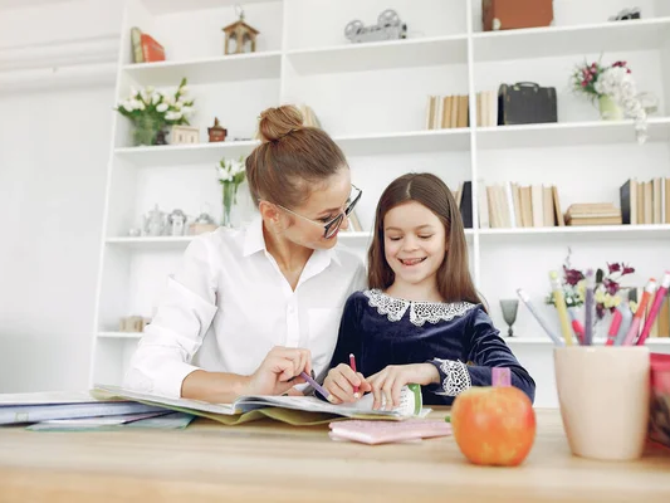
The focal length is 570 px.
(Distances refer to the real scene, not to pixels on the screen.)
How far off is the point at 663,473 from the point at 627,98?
2693 mm

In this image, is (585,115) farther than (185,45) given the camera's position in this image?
No

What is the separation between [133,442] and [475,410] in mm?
394

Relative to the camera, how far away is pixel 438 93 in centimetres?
326

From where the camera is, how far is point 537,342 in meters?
2.76

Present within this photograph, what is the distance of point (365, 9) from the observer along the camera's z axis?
3.47 m

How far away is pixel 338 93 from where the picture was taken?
3.41 metres

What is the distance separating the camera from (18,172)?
3.96 metres

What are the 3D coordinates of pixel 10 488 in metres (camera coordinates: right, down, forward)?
(-0.27, 0.20, 0.47)

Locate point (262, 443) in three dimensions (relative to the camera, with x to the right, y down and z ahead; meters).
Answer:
(-0.09, 0.22, 0.67)

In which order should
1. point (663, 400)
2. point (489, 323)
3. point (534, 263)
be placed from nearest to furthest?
point (663, 400) → point (489, 323) → point (534, 263)

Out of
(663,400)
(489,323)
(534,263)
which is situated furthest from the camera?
(534,263)

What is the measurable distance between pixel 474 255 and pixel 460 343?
50.0 inches

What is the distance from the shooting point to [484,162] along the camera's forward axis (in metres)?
3.16

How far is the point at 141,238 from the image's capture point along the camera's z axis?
10.5ft

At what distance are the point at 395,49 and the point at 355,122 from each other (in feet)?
1.58

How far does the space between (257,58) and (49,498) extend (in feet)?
10.1

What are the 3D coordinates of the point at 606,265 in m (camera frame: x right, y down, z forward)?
(1.41, 0.08, 2.93)

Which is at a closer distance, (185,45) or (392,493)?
(392,493)

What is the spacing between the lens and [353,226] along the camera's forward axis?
302 centimetres

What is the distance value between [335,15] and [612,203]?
6.46ft

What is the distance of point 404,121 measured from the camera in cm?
330
